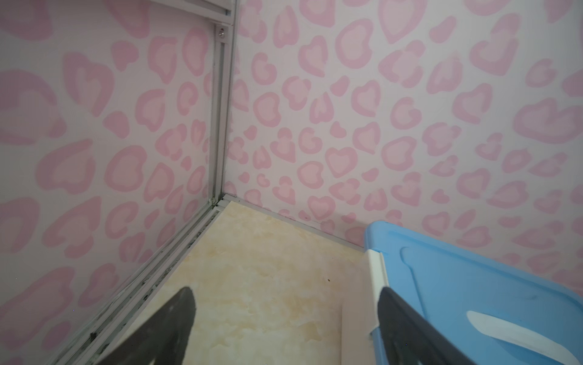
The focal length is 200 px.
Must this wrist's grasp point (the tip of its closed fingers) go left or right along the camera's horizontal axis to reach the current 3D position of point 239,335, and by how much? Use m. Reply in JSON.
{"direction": "left", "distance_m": 0.069}

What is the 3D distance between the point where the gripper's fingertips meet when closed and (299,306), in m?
0.33

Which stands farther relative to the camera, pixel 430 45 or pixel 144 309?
pixel 430 45

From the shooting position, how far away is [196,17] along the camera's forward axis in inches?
13.42

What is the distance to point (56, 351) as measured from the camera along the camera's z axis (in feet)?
0.96

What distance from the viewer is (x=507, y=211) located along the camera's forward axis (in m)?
0.43

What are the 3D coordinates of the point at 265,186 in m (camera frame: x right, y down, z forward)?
(-0.050, 0.010, 0.561)

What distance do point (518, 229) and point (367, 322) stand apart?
1.527 ft

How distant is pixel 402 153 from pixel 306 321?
36.5cm

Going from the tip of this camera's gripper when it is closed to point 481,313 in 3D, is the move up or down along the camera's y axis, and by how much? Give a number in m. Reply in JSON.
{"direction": "down", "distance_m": 0.093}

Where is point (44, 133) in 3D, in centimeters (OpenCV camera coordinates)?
(-24.5, -4.7, 20.8)

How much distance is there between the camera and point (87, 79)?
22.8 centimetres

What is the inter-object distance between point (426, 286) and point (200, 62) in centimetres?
48.9

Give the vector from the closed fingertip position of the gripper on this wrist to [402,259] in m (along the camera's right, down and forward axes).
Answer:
(0.165, 0.049, 0.185)

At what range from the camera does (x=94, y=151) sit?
0.852 feet

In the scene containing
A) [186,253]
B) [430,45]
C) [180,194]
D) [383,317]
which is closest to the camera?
[383,317]

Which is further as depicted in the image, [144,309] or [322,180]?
[322,180]

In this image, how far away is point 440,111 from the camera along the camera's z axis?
0.39m

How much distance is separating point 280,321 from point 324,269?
0.489 feet

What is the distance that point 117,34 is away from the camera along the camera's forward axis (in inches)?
9.47

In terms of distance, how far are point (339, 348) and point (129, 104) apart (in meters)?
0.48

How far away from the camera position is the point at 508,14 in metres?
0.31

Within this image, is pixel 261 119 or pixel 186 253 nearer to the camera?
pixel 186 253

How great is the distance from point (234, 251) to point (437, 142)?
1.532 feet

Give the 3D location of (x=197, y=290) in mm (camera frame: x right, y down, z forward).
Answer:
(-152, 179, 359)

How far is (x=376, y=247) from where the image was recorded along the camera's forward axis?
0.923ft

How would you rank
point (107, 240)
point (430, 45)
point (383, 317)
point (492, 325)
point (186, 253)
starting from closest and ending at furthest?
1. point (383, 317)
2. point (492, 325)
3. point (107, 240)
4. point (430, 45)
5. point (186, 253)
